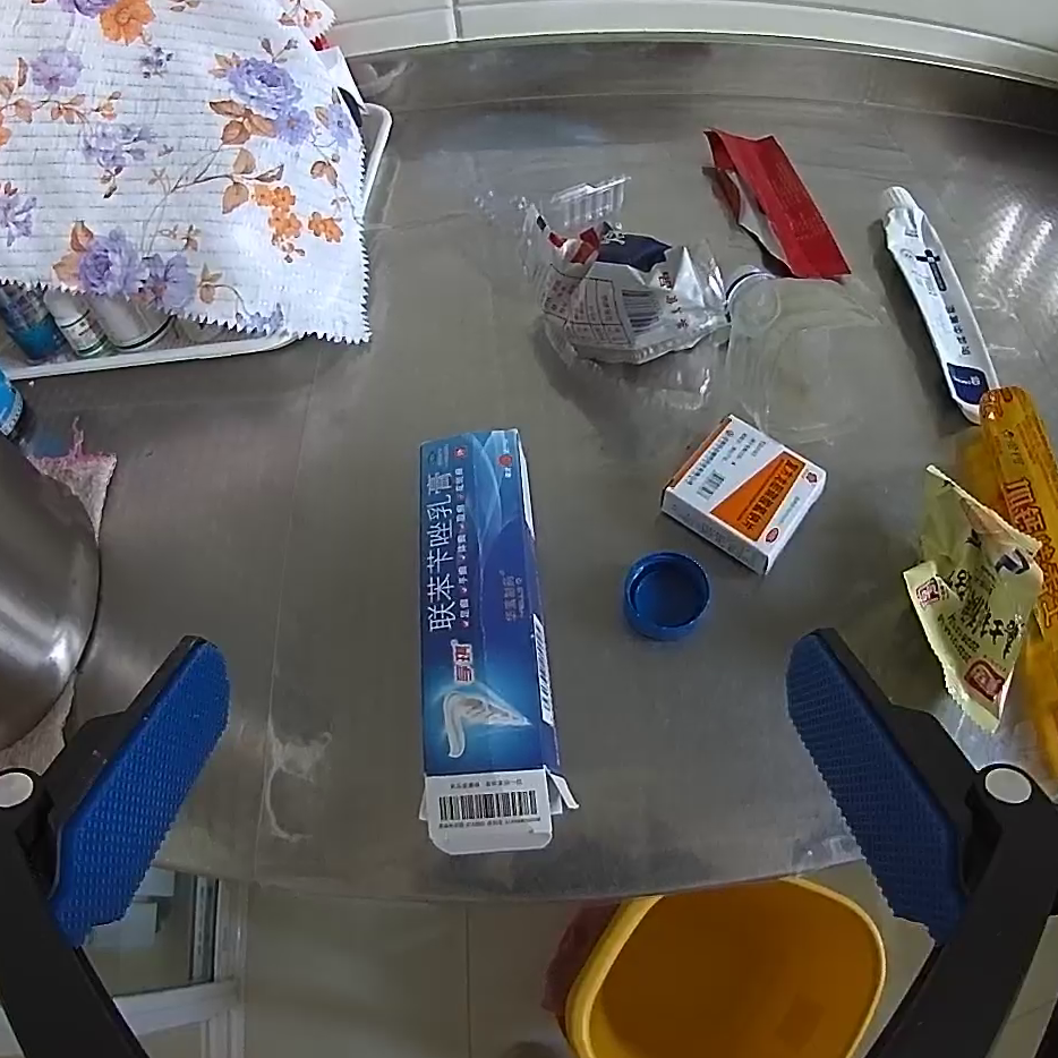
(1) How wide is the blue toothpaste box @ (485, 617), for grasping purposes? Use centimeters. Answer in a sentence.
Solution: To fit around the blue toothpaste box @ (485, 617), the fingers should spread 4.2 cm.
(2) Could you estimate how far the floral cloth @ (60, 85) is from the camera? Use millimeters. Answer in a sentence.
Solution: In camera coordinates, the floral cloth @ (60, 85) has a depth of 273 mm.
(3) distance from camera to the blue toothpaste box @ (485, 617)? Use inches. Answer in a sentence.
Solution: The camera is separated from the blue toothpaste box @ (485, 617) by 9.0 in.
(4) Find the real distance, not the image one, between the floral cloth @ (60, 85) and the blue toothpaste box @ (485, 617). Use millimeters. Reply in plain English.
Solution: Straight-line distance, the floral cloth @ (60, 85) to the blue toothpaste box @ (485, 617): 338 mm.
